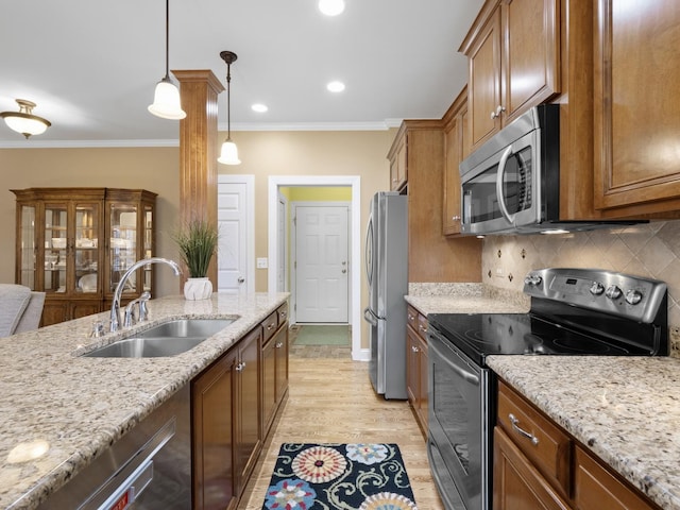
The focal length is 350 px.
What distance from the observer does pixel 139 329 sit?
1479 millimetres

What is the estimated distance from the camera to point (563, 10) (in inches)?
43.9

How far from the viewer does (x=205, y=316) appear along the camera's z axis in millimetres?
1813

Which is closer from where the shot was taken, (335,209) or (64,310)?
(64,310)

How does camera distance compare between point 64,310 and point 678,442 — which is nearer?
point 678,442

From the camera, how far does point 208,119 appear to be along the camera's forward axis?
2.68 metres

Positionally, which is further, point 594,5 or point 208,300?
point 208,300

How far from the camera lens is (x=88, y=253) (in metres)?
4.03

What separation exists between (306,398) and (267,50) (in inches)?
105

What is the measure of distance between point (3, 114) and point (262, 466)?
3.38m

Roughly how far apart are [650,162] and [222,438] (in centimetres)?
160

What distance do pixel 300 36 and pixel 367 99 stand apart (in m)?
1.04

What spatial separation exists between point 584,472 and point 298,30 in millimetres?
2567

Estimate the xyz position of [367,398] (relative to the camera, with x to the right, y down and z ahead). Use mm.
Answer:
(221, 1174, 2828)

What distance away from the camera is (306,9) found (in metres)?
2.05

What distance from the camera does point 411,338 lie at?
2525 millimetres

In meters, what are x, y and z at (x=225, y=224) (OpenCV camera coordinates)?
(-1.27, -0.34, 3.86)

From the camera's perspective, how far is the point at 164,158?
4430mm

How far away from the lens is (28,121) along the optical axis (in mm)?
2994

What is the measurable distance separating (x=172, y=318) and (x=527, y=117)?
179 cm

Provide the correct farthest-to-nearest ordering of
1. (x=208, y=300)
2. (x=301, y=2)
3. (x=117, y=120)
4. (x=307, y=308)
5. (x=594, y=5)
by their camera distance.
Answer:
1. (x=307, y=308)
2. (x=117, y=120)
3. (x=208, y=300)
4. (x=301, y=2)
5. (x=594, y=5)

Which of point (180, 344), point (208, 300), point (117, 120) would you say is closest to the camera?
point (180, 344)

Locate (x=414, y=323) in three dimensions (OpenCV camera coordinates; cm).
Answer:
(53, 48, 243)
